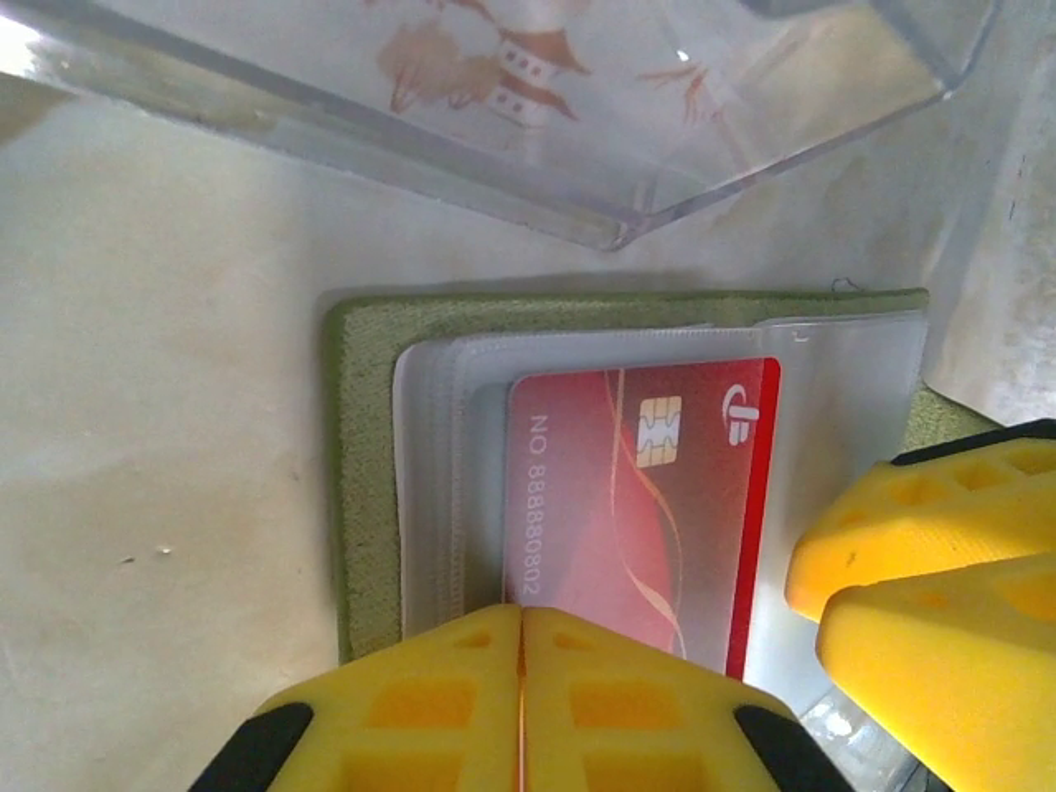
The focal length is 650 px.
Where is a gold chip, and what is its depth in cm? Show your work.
Position in the image: (659, 433)
Endpoints: (655, 465), (661, 398)
Size in pixels = sqrt((661 - 655)**2 + (465 - 398)**2) = 67 px
Physical size ~ 1.0 cm
Distance from the camera = focal length * physical size / size in pixels = 650 * 1.0 / 67 = 9.7 cm
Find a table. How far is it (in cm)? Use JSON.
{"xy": [165, 413], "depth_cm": 6.8}
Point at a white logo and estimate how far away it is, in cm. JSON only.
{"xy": [741, 413], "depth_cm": 11.1}
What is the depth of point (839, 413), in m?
0.141
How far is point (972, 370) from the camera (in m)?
0.221
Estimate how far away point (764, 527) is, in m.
0.128
